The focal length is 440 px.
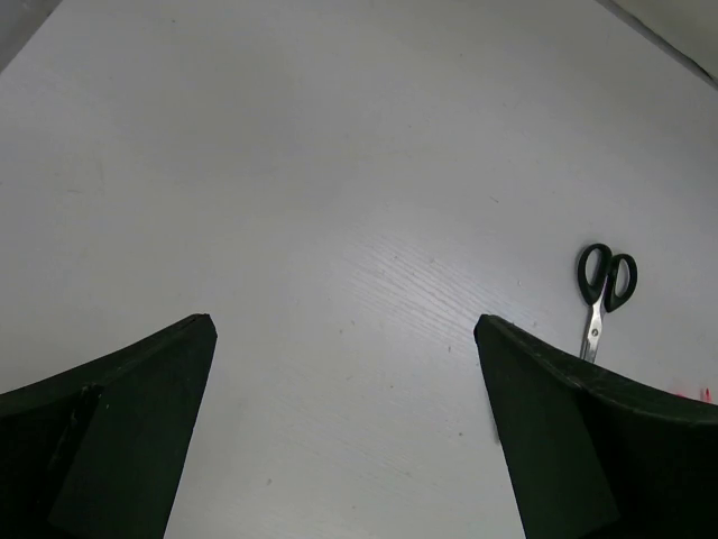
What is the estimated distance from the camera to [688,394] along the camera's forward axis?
43.9 centimetres

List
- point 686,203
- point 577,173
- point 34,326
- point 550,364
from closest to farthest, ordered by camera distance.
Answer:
1. point 550,364
2. point 34,326
3. point 577,173
4. point 686,203

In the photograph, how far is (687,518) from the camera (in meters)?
0.06

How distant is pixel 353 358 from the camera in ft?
1.19

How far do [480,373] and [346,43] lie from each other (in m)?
0.32

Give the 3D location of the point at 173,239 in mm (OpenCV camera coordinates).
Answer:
(-148, -28, 342)

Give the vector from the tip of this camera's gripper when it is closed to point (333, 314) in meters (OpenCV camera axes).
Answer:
(-0.018, 0.016, 0.215)

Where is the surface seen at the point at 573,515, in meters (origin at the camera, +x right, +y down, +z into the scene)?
(0.041, 0.047, 0.085)

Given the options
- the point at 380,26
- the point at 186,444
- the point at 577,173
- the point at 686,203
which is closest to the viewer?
the point at 186,444

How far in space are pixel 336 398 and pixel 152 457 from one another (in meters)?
0.26

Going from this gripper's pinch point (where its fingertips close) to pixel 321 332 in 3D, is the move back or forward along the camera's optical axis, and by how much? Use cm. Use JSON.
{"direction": "forward", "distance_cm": 21.0}

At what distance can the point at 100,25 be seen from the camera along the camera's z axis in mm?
350

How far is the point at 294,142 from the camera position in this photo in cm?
37.5

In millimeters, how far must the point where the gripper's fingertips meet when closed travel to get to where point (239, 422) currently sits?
228

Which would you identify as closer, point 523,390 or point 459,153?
point 523,390

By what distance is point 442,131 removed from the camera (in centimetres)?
41.0

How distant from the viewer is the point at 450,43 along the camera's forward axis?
0.42 m

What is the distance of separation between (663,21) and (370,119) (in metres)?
0.38

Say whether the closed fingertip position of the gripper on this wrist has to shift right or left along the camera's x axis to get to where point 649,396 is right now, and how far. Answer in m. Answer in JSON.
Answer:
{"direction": "right", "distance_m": 0.057}

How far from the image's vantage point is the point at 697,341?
1.474 feet

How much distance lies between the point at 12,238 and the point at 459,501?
1.327 feet

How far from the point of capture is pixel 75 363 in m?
0.32

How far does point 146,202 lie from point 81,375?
0.28 metres

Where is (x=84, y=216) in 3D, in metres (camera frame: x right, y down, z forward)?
(-0.210, -0.045, 0.329)

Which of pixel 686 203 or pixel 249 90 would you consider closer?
pixel 249 90

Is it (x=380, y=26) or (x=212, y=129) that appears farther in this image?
(x=380, y=26)

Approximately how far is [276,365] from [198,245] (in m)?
0.11
